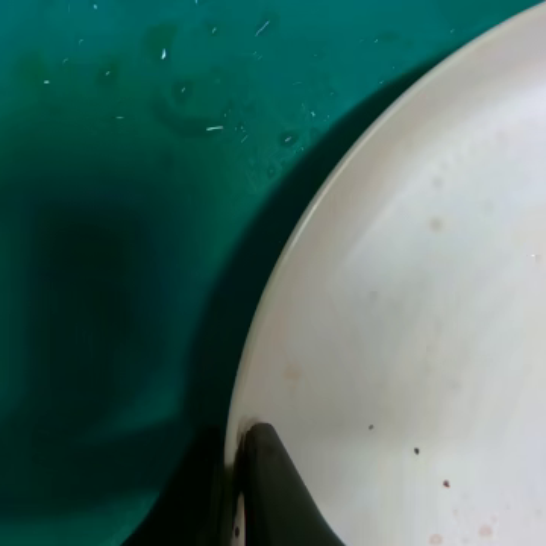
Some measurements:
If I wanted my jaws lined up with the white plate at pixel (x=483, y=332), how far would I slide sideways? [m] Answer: Estimate: 0.054 m right.
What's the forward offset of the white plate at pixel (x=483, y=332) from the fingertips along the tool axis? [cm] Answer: That'd be 1.8 cm.
